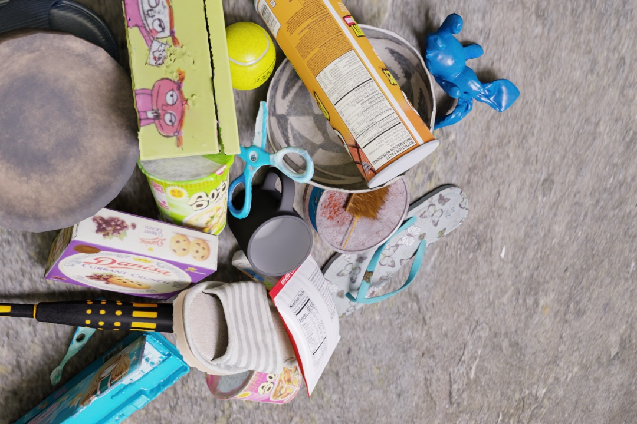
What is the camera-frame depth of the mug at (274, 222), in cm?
63.2
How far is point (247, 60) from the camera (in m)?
0.52
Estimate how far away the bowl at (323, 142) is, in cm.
59.4
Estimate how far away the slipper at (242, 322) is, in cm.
64.8
